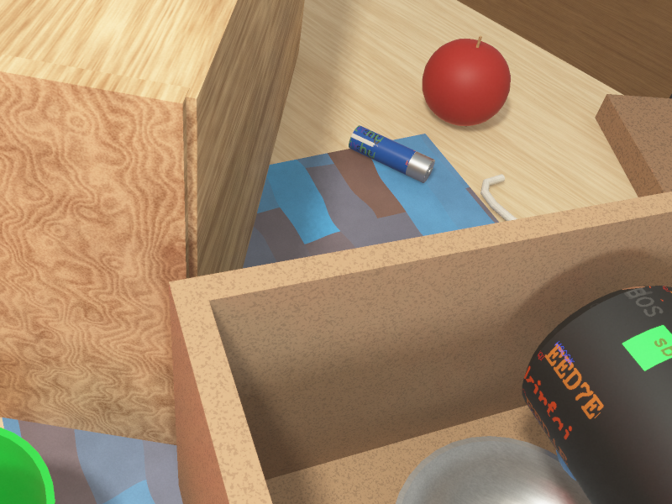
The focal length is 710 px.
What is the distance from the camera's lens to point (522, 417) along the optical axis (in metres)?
0.437

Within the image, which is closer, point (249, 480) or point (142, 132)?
point (249, 480)

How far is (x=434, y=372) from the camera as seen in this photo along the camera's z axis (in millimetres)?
362

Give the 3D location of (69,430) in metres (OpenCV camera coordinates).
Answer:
(-0.148, 0.099, 0.393)

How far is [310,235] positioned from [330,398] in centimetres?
19.7

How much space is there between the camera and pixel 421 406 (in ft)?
1.270

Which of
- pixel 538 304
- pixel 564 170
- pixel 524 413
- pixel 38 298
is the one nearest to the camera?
pixel 38 298

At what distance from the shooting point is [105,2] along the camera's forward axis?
262 millimetres

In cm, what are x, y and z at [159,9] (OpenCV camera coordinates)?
(-6.6, -9.1, 26.4)

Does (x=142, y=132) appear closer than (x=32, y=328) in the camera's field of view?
Yes

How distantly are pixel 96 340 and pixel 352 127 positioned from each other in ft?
1.155

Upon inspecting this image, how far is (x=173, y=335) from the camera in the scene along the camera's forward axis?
0.897 feet

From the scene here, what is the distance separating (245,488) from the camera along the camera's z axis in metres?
0.209

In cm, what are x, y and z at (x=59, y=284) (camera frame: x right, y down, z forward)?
(-11.8, 1.4, 30.1)

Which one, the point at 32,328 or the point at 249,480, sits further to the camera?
the point at 32,328

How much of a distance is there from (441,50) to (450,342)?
0.347 m

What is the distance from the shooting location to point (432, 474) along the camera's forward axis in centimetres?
38.0

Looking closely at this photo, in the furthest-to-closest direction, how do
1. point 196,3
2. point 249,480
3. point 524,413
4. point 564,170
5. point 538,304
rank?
1. point 564,170
2. point 524,413
3. point 538,304
4. point 196,3
5. point 249,480

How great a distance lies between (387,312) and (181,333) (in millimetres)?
95

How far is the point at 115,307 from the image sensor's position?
0.309m

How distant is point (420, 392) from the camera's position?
0.374 metres

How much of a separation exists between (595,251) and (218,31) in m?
0.195

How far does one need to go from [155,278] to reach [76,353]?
7.8 cm
